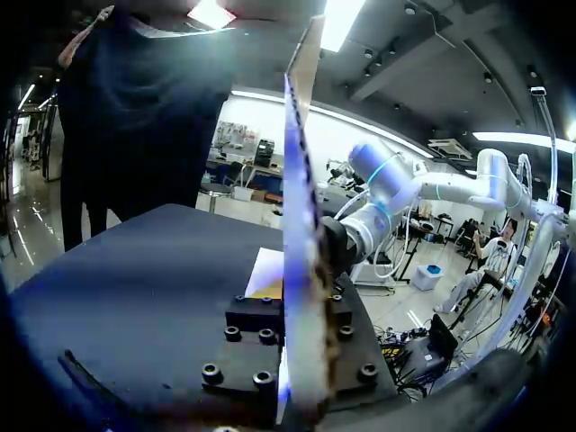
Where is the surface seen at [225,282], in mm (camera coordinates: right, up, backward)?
(-128, -142, -347)

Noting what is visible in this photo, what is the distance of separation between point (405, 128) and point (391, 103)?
0.85 m

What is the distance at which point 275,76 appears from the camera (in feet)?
12.51

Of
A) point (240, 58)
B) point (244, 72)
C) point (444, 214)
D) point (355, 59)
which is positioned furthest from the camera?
point (444, 214)

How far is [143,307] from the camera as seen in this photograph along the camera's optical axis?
0.675 feet

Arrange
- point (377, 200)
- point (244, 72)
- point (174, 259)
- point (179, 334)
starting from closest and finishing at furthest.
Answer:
1. point (179, 334)
2. point (174, 259)
3. point (377, 200)
4. point (244, 72)

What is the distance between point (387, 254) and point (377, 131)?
4108mm

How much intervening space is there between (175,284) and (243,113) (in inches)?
197.68

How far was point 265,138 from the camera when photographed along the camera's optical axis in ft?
14.89

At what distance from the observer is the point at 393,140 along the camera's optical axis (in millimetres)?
4768

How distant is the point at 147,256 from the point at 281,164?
450.8 centimetres

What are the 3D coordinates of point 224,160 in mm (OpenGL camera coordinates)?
(-1528, 1194, -4186)

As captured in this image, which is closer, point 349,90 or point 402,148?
point 349,90

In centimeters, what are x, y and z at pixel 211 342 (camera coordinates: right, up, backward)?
(-10.9, -18.4, -20.3)

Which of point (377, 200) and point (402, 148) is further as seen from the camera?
point (402, 148)

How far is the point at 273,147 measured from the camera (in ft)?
13.77

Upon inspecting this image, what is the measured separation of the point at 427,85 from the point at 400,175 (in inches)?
149.60

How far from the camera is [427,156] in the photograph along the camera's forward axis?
15.793 ft

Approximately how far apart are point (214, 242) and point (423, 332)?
5.675ft

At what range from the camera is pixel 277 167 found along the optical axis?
4493 mm

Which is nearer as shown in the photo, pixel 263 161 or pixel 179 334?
pixel 179 334

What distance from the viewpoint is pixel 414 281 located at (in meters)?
1.96

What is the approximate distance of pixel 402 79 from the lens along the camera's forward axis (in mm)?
2516
